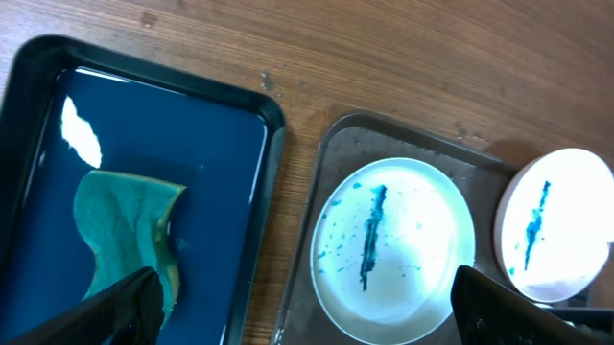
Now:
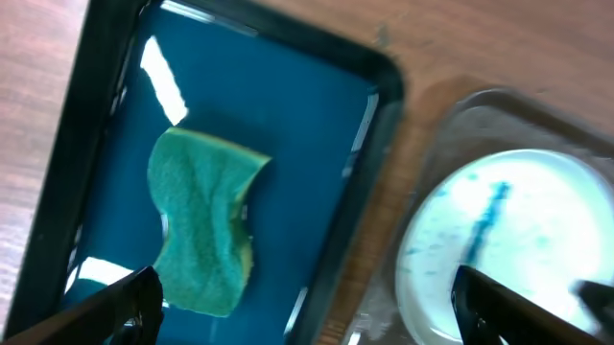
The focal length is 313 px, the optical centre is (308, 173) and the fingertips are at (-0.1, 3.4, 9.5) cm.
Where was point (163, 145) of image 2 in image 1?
[86, 184]
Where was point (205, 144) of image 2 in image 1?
[126, 180]
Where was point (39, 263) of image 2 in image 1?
out of view
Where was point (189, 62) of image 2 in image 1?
[104, 115]
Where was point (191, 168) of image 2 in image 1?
[114, 201]
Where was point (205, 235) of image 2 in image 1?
[132, 258]
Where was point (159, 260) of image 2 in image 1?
[90, 289]
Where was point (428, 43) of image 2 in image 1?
[304, 83]
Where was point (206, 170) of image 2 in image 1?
[129, 201]
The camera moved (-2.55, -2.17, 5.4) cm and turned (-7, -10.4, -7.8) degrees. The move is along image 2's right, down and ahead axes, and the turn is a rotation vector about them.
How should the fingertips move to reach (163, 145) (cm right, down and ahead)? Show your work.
Match in image 1: (86, 184)
Lens distortion: small
Corrected for the turn = (86, 184) rotated by (7, 10.4, 7.8) degrees = (164, 123)
Parallax in y = 123 - 145 = -22 px
Pixels from centre = 123 - 173 = -50 px
Depth = (focal length * move down - pixels from centre * move ahead) / parallax = (313 * (-2.17) - (-50) * 5.4) / (-22) = (-679.21 - (-270)) / (-22) = -409.21 / (-22) = 18.6 cm
Right of the camera = (x - centre x) * depth / focal length = (163 - 308) * 18.6 / 313 = -8.6 cm
Down from the camera = (y - centre y) * depth / focal length = (145 - 173) * 18.6 / 313 = -1.7 cm
From the fingertips = (right, down, depth) - fingertips = (-8.6, -1.7, 18.6) - (-0.1, 3.4, 9.5) = (-8.5, -5.1, 9.1) cm
If I closed now, would that point be between the fingertips? no
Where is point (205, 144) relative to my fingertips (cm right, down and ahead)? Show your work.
Match in image 1: (126, 180)
Lens distortion: small
Corrected for the turn = (126, 180) rotated by (7, 10.4, 7.8) degrees = (197, 123)
Parallax in y = 123 - 144 = -21 px
Pixels from centre = 123 - 173 = -50 px
Depth = (focal length * move down - pixels from centre * move ahead) / parallax = (313 * (-2.17) - (-50) * 5.4) / (-21) = (-679.21 - (-270)) / (-21) = -409.21 / (-21) = 19.5 cm
Right of the camera = (x - centre x) * depth / focal length = (205 - 308) * 19.5 / 313 = -6.4 cm
Down from the camera = (y - centre y) * depth / focal length = (144 - 173) * 19.5 / 313 = -1.8 cm
From the fingertips = (right, down, depth) - fingertips = (-6.4, -1.8, 19.5) - (-0.1, 3.4, 9.5) = (-6.3, -5.2, 10.0) cm
If I closed now, would that point be between the fingertips? no
